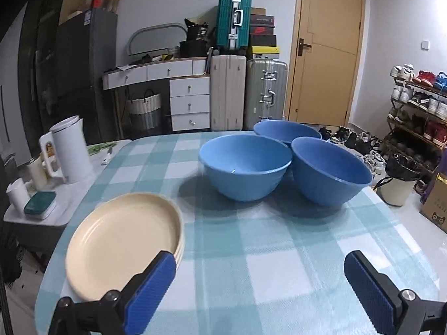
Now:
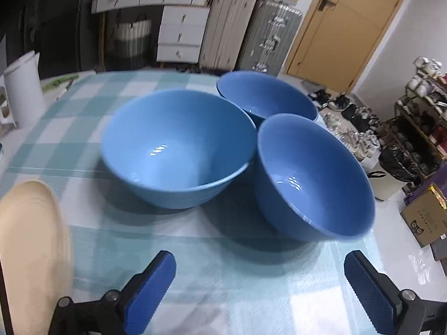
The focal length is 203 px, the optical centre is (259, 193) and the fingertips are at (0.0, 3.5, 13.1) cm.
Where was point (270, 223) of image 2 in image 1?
[312, 200]
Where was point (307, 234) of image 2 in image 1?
[339, 194]
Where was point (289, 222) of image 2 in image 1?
[325, 191]
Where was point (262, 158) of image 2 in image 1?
[299, 156]
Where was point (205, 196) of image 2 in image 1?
[270, 183]
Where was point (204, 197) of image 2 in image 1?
[270, 184]
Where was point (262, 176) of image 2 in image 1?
[302, 167]
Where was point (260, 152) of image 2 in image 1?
[296, 153]
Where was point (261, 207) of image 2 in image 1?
[304, 189]
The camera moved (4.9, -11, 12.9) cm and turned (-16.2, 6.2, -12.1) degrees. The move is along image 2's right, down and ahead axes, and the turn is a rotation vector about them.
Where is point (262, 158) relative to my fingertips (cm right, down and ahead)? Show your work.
Same point in image 1: (299, 156)
Lens distortion: small
With the camera's turn undone = (299, 156) rotated by (16.2, -6.2, 12.1) degrees = (293, 101)
Shift in y = 101 - 158 = -57 px
Pixels from centre = 101 - 193 = -92 px
Depth = (focal length × move down - pixels from centre × move ahead) / shift = (203 × (-11) - (-92) × 12.9) / (-57) = (-2233 - (-1186.8)) / (-57) = -1046.2 / (-57) = 18.4 cm
Right of the camera = (x - centre x) × depth / focal length = (262 - 259) × 18.4 / 203 = 0.3 cm
Down from the camera = (y - centre y) × depth / focal length = (158 - 193) × 18.4 / 203 = -3.2 cm
From the fingertips = (right, down, depth) - fingertips = (0.3, -3.2, 18.4) - (0.0, 3.5, 13.1) = (0.3, -6.7, 5.3) cm
Would the fingertips close on that exact spot? no
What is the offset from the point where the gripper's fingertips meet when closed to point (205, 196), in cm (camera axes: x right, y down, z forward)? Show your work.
Same point in image 1: (270, 183)
Lens distortion: small
With the camera's turn undone = (270, 183) rotated by (16.2, -6.2, 12.1) degrees = (256, 124)
Shift in y = 124 - 196 = -72 px
Pixels from centre = 124 - 193 = -69 px
Depth = (focal length × move down - pixels from centre × move ahead) / shift = (203 × (-11) - (-69) × 12.9) / (-72) = (-2233 - (-890.1)) / (-72) = -1342.9 / (-72) = 18.7 cm
Right of the camera ≈ -5.1 cm
Down from the camera ≈ 0.3 cm
From the fingertips = (right, down, depth) - fingertips = (-5.1, 0.3, 18.7) - (0.0, 3.5, 13.1) = (-5.1, -3.2, 5.6) cm
Would the fingertips close on that exact spot? no
